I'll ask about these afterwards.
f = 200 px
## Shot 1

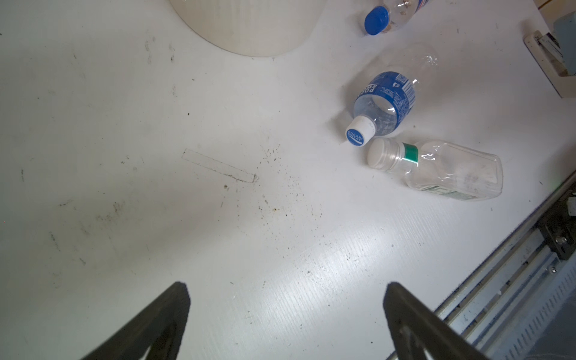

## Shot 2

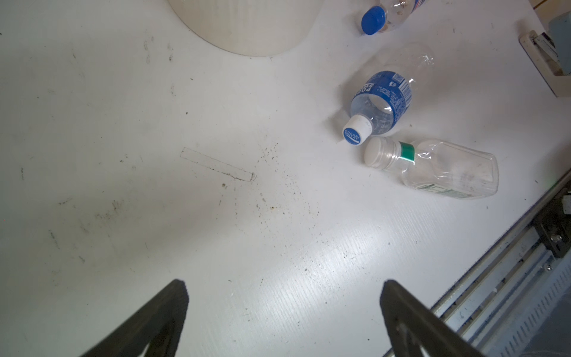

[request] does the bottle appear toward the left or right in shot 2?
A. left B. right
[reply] B.
